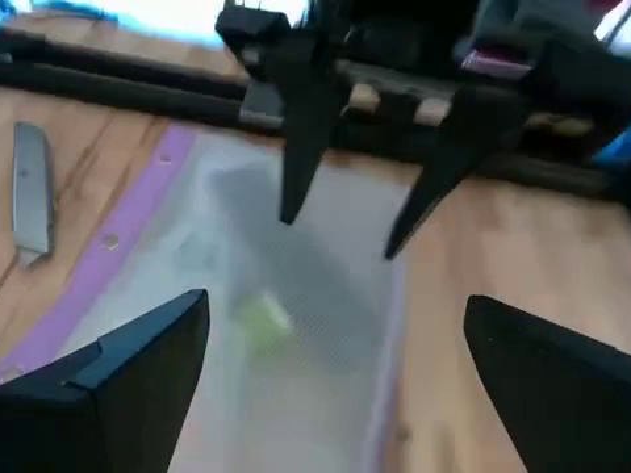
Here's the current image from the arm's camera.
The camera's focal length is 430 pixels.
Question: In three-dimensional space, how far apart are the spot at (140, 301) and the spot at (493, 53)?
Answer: 26.5 centimetres.

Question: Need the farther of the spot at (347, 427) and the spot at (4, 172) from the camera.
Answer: The spot at (4, 172).

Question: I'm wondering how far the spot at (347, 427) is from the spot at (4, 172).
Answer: 34.9 centimetres.

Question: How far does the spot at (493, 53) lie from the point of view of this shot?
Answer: 18.2 centimetres.

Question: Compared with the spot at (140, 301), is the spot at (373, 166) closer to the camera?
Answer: No.

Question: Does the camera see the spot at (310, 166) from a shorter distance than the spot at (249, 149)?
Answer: Yes.

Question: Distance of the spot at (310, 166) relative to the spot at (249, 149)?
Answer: 23.5 centimetres.

